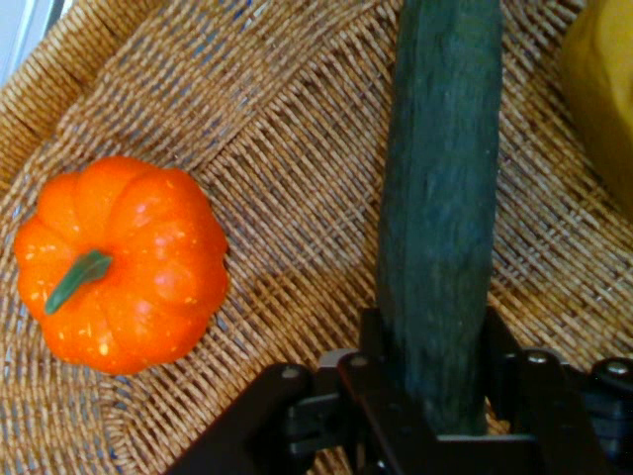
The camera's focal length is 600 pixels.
- Find the true width of the small orange pumpkin near (119,262). Tell me briefly.
- Around 7.5 centimeters across.
